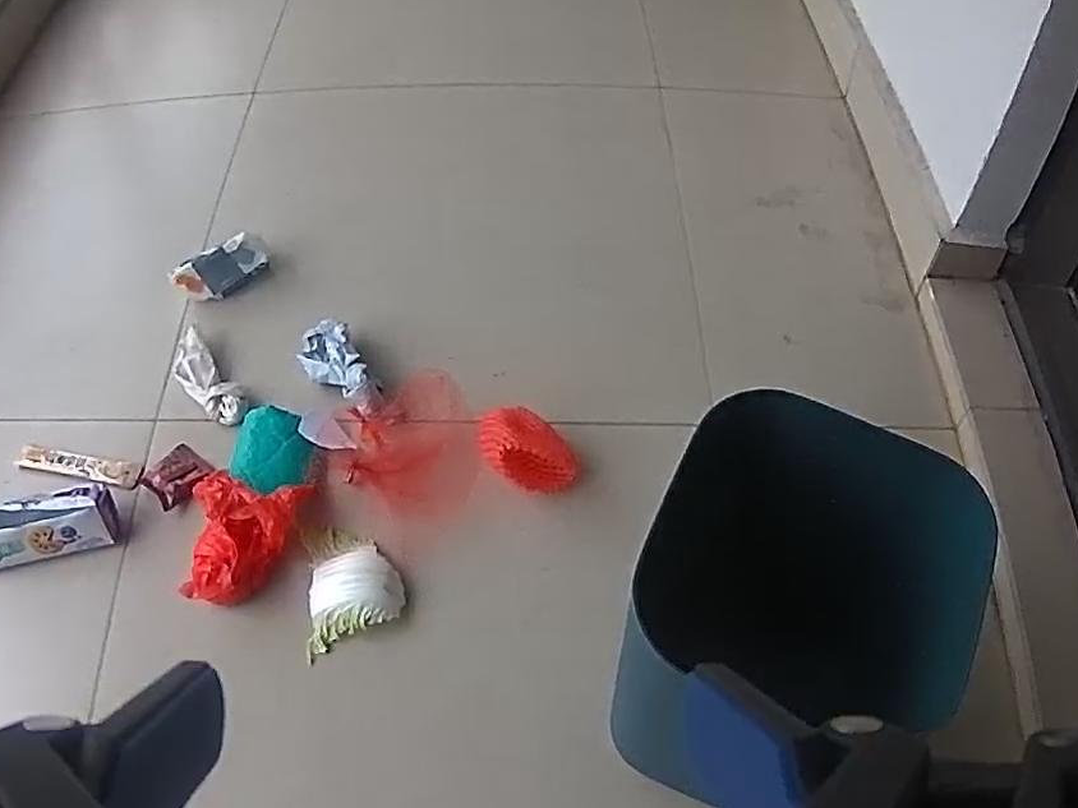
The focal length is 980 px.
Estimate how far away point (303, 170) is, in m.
1.176
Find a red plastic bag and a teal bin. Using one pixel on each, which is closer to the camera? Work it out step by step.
Red plastic bag: at (240, 545), depth ≈ 85.3 cm
Teal bin: at (815, 552), depth ≈ 71.3 cm
Compare the depths: 71.3 < 85.3
Closer to the camera: teal bin
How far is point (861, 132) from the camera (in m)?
1.216
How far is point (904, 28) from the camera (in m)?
1.066
